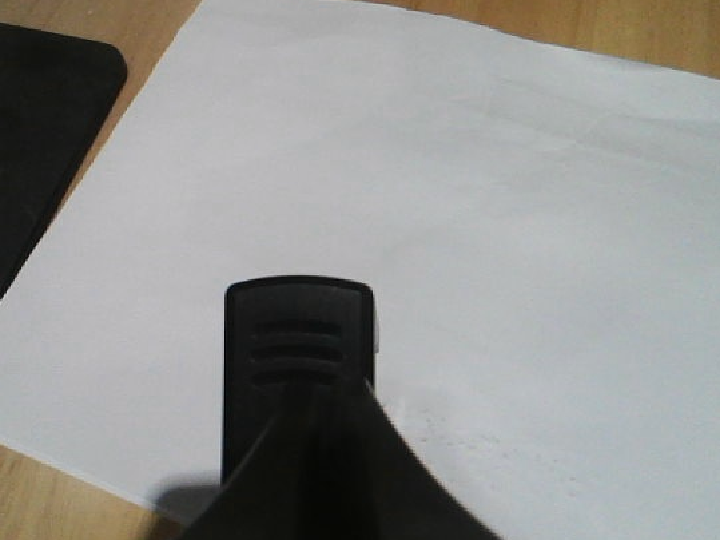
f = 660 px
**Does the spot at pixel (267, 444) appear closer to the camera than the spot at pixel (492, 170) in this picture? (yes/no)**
yes

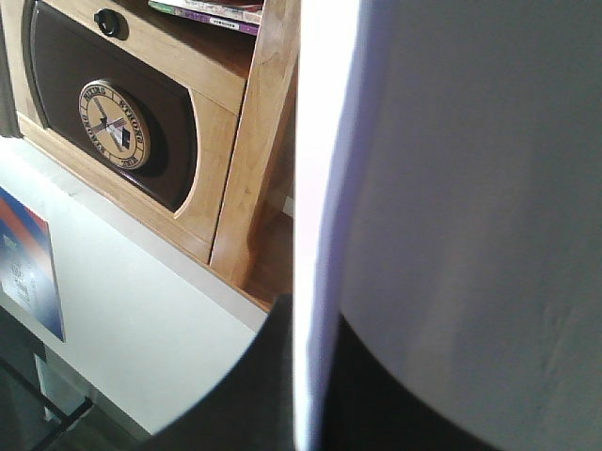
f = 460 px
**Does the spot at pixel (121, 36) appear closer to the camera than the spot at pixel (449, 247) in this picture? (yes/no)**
no

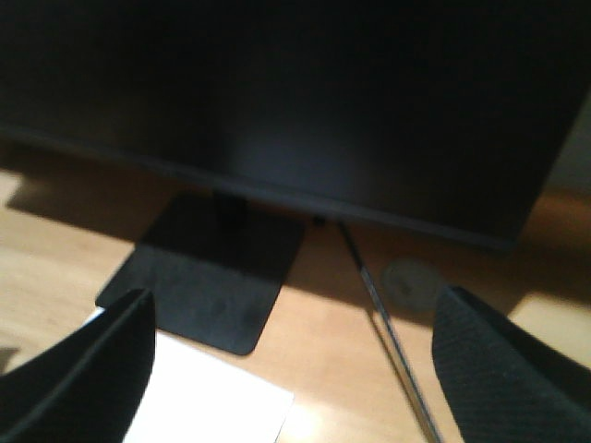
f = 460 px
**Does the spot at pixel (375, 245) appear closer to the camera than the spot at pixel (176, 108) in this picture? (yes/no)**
no

